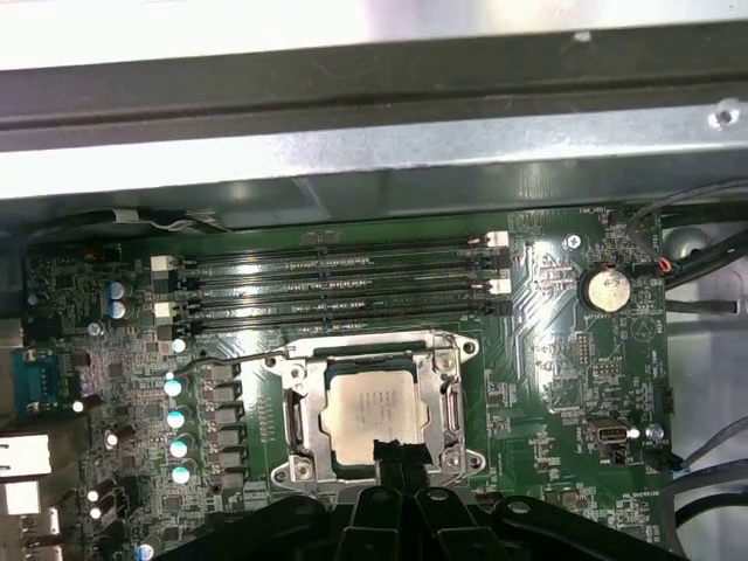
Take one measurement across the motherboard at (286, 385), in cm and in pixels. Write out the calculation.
Real size ≈ 30.9 cm
Edges: (15, 394), (667, 373)
Size in the image = √((667 − 15)² + (394 − 373)²) = 652 px
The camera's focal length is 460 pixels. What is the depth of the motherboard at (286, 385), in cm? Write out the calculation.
Distance from the camera = focal length × real size ÷ size in the image = 460 × 30.9 ÷ 652 = 21.8 cm
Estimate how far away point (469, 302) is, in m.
0.220
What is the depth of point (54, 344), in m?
0.221
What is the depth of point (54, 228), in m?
0.161
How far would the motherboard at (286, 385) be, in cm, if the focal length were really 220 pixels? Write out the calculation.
Distance from the camera = focal length × real size ÷ size in the image = 220 × 30.9 ÷ 652 = 10.4 cm
